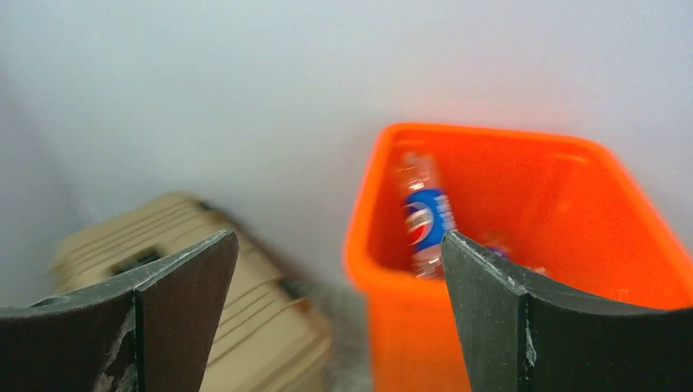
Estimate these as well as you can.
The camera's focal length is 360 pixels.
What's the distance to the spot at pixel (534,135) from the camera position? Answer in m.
0.482 meters
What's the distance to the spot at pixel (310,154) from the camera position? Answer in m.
0.595 meters
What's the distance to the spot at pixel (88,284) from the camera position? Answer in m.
0.497 meters
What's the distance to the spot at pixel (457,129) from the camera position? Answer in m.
0.498 meters
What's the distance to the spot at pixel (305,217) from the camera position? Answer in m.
0.681 meters
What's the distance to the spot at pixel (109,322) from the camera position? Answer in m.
0.072 meters
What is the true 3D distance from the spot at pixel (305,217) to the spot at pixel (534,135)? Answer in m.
0.414 meters
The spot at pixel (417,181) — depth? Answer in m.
0.491 meters
